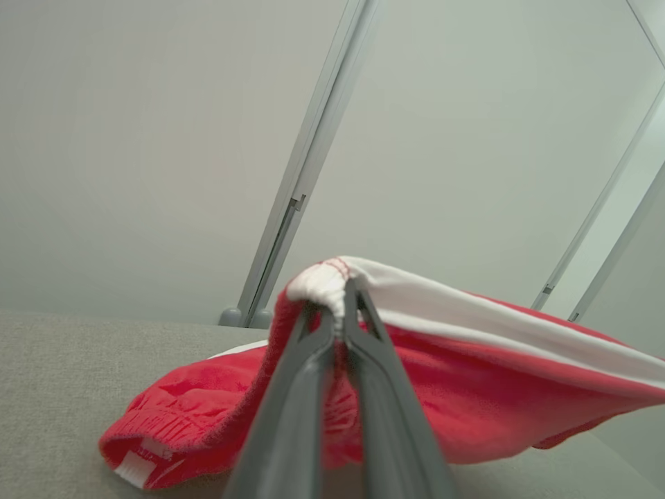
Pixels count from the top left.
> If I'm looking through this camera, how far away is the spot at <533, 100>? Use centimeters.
Its depth is about 69.5 centimeters.
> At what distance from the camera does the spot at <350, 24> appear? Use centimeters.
It's about 50.7 centimeters away.
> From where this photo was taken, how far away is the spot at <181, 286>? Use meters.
Depth: 0.568 meters.
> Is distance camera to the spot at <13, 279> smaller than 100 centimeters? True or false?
True
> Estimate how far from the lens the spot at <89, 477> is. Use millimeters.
Close to 181 millimeters.
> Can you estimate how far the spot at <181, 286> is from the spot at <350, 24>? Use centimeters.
Looks like 48.2 centimeters.
